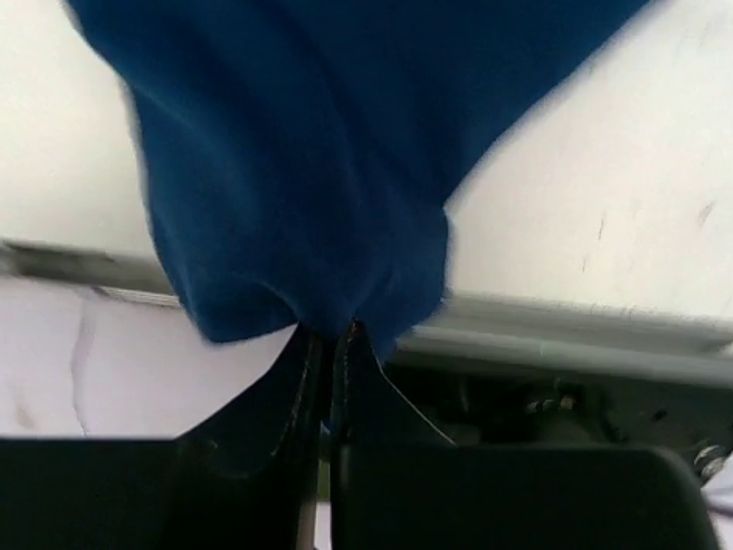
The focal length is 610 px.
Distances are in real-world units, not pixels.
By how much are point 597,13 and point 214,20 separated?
0.362 feet

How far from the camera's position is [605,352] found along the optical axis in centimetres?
26.0

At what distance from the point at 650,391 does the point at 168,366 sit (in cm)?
21.1

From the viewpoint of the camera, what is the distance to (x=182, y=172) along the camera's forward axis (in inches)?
7.25

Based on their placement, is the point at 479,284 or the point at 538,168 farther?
the point at 479,284

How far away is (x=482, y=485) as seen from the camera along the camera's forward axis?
0.107 feet

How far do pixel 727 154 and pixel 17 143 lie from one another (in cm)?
23.7

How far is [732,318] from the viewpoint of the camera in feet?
0.829

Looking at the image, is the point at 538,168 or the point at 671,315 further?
the point at 671,315

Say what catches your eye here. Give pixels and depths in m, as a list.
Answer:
- metal rail (606, 338): 0.256 m

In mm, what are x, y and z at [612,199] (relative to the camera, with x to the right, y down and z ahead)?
(88, -27, 216)

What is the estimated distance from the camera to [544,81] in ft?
0.615

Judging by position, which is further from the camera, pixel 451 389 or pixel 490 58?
pixel 451 389

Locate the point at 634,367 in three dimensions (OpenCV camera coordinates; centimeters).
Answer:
(11.7, 4.1, 26.6)

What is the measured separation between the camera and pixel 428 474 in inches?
1.29

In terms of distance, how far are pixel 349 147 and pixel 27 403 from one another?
0.609 ft

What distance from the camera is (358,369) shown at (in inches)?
4.27

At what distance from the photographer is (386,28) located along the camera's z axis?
176mm
